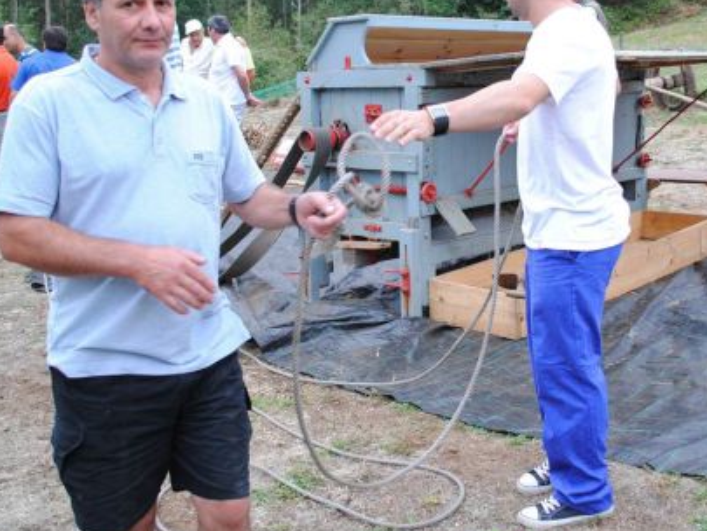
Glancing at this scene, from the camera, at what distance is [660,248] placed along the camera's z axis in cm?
647

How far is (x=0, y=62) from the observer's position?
9450mm

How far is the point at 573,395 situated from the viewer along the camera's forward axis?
3299mm

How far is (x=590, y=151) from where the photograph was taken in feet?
10.1

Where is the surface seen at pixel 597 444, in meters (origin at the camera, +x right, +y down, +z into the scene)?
(0.91, 0.67, 3.39)

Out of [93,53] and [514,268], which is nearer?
[93,53]

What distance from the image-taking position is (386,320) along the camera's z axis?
19.5 ft

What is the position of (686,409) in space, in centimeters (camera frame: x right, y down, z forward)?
(164, 71, 445)

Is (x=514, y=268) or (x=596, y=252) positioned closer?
(x=596, y=252)

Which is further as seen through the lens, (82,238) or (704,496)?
(704,496)

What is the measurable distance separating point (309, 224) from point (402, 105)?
3.42 metres

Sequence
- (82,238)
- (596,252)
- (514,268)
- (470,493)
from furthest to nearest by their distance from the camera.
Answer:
(514,268), (470,493), (596,252), (82,238)

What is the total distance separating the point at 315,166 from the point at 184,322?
11.6 ft

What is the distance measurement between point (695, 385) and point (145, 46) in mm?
3559

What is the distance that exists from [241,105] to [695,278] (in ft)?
22.5

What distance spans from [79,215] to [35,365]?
3.82m

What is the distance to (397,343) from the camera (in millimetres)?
5607

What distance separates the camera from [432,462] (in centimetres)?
416

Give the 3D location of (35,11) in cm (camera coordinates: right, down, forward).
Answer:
(-1527, -1233, 4621)

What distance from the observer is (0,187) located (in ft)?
7.34

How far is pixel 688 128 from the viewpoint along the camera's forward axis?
14.3m

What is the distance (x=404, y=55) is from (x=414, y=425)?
3.18 m

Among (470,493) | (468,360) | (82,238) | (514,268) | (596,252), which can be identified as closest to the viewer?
(82,238)
